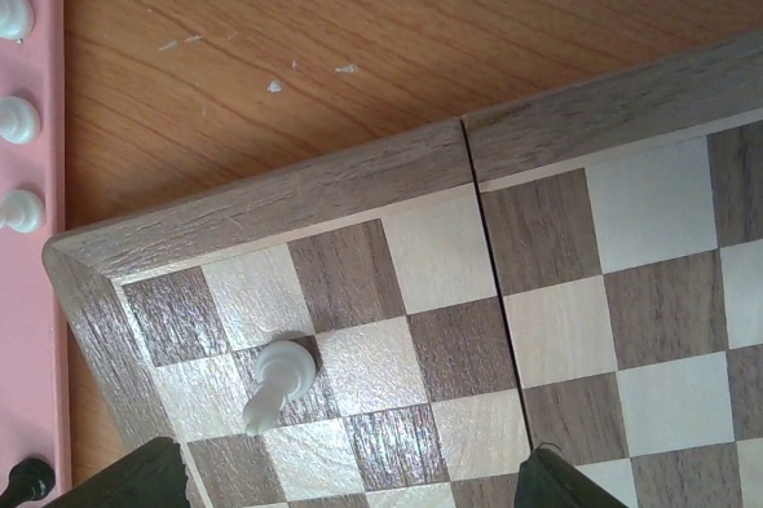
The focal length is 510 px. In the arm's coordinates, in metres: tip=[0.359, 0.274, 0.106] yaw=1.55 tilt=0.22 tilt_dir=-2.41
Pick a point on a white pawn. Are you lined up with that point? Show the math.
White pawn: pixel (20, 210)
Where the gripper would land: (389, 340)
Gap right in the picture ~ -0.135 m
Gap up in the picture ~ 0.036 m
Picture right, in the arm's axes = (cos(yaw), sin(yaw)) = (cos(1.55), sin(1.55)) = (0.021, 1.000)
Picture up, in the arm's axes = (-sin(yaw), cos(yaw)) = (-1.000, 0.021)
Move = gap right * picture right + gap up * picture up = -0.135 * (0.021, 1.000) + 0.036 * (-1.000, 0.021) = (-0.039, -0.134) m
Target = tip + move = (0.359, 0.274) + (-0.039, -0.134) = (0.320, 0.140) m
Length of the move = sqrt((-0.039)**2 + (-0.134)**2) = 0.140 m
Lined up (within 0.02 m)? 0.140 >= 0.02, so no
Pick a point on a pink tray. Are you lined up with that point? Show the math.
Pink tray: pixel (0, 338)
Where the gripper would land: (389, 340)
Gap right in the picture ~ -0.164 m
Gap up in the picture ~ -0.018 m
Picture right, in the arm's axes = (cos(yaw), sin(yaw)) = (cos(1.55), sin(1.55)) = (0.021, 1.000)
Picture up, in the arm's axes = (-sin(yaw), cos(yaw)) = (-1.000, 0.021)
Move = gap right * picture right + gap up * picture up = -0.164 * (0.021, 1.000) + (-0.018) * (-1.000, 0.021) = (0.015, -0.164) m
Target = tip + move = (0.359, 0.274) + (0.015, -0.164) = (0.374, 0.110) m
Length of the move = sqrt(0.015**2 + (-0.164)**2) = 0.165 m
Lined up (within 0.02 m)? 0.165 >= 0.02, so no
